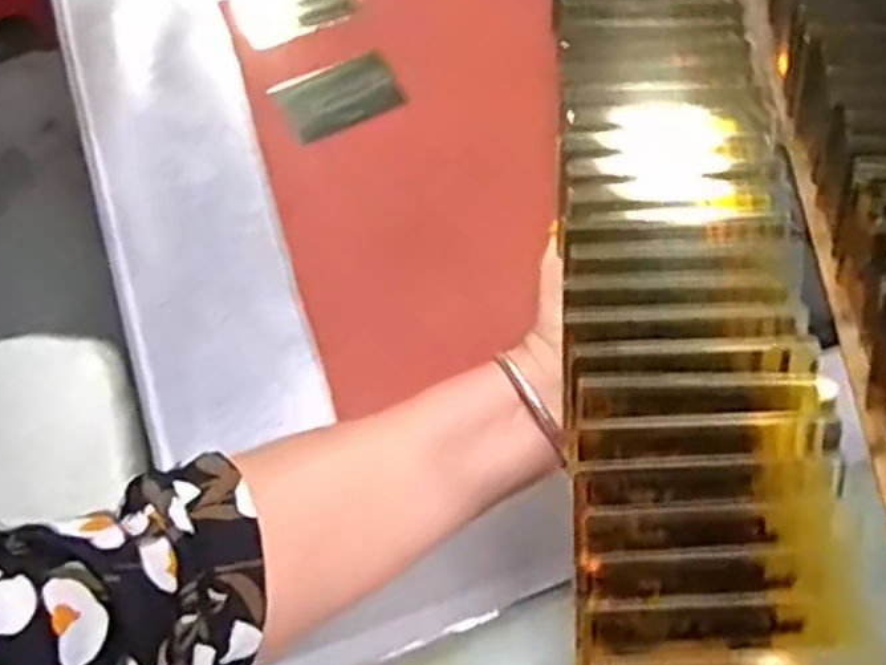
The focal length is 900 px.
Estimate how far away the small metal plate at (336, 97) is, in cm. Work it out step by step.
Endpoints: (283, 118), (395, 76)
Actual span ≈ 8.5 cm
Span in the image = √((395 - 283)² + (118 - 76)²) = 120 px
Distance from the camera = focal length × actual span / span in the image = 900 × 8.5 / 120 = 63.8 cm
